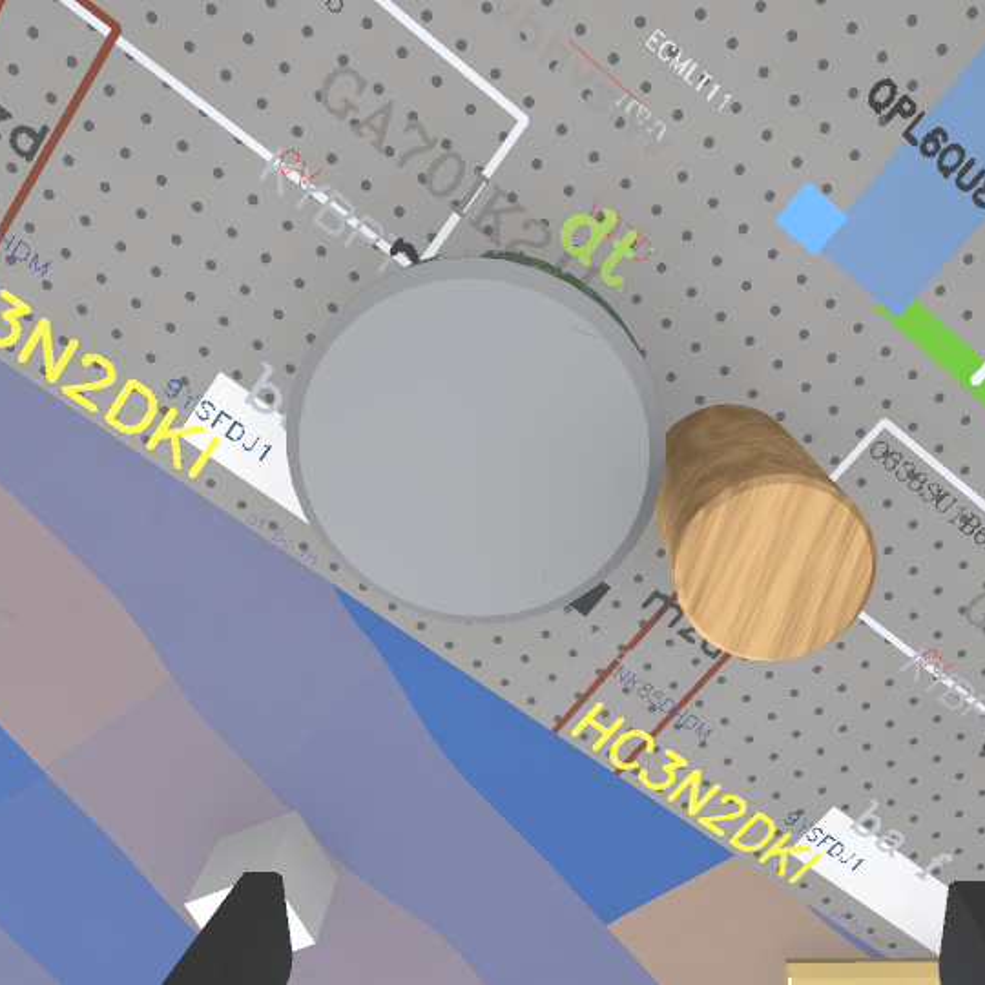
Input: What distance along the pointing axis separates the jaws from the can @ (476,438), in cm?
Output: 9.5 cm
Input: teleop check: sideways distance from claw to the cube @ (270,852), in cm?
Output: 9.4 cm to the left
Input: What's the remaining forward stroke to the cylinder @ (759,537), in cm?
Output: 6.9 cm
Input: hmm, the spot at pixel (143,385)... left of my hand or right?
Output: left
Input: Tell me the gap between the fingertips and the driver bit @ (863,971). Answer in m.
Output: 0.207 m
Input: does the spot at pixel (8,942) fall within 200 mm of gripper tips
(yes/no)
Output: no
